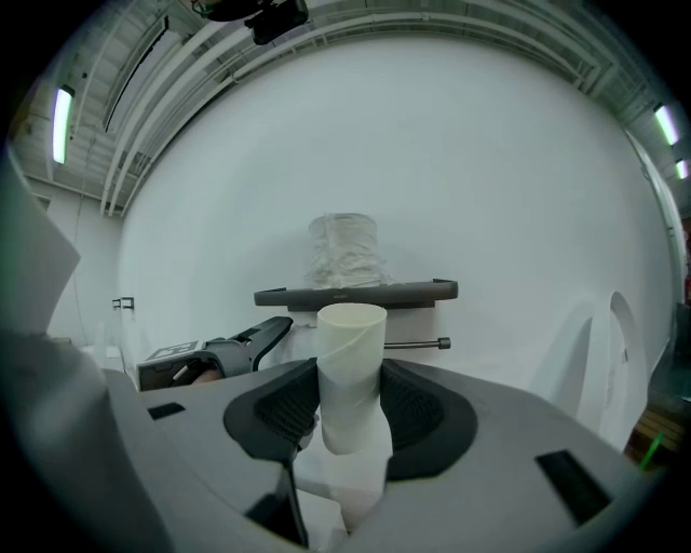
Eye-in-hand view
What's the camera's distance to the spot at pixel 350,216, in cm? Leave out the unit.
20.1
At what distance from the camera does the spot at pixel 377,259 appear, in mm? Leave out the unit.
221
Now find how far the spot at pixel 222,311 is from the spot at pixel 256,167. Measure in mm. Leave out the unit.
436
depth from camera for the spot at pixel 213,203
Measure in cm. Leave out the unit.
44.4
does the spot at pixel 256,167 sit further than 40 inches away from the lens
no
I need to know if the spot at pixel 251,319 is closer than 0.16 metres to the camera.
no
